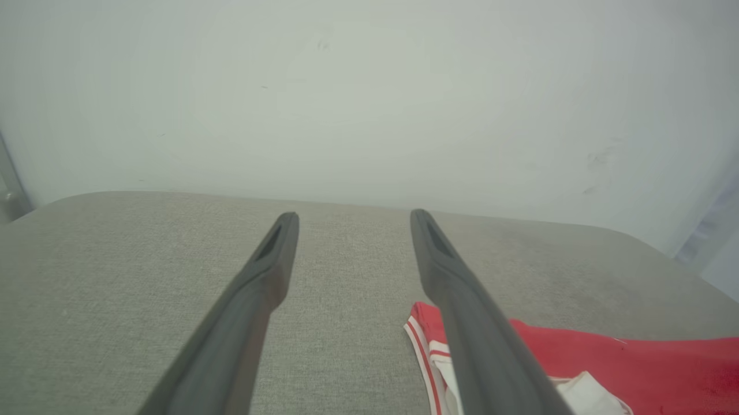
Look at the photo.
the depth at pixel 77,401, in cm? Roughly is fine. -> 18 cm
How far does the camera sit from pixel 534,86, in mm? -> 633 mm
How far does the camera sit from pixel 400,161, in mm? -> 678 mm
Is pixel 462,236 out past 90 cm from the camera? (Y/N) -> N
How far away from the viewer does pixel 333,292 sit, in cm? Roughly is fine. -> 30 cm
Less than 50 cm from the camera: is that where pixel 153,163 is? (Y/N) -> N
